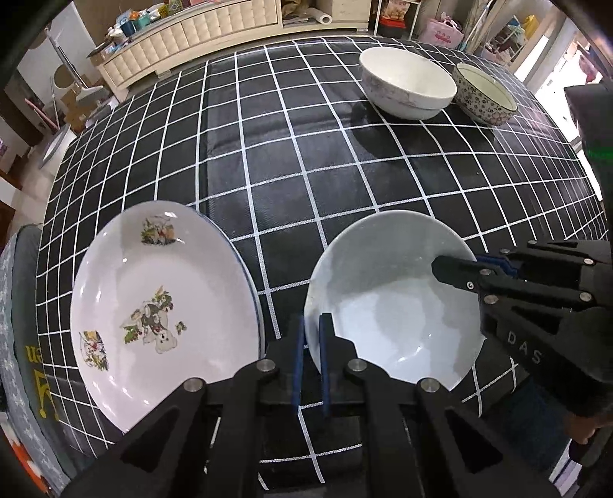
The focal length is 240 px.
Operator: depth check: the surface at 330,439 beyond the surface at 193,407? Return a boolean.
Robot: true
Operator: How far does the surface at 417,274 lie from the point of view of this shot? Use a full sentence.
Robot: The range from the camera to the surface at 417,274 is 14.8 cm.
Operator: Judging from the image, how far is the surface at 193,407 from the surface at 330,439? Use a full sentence.
Robot: Taking depth into account, the surface at 193,407 and the surface at 330,439 are 14.0 cm apart.
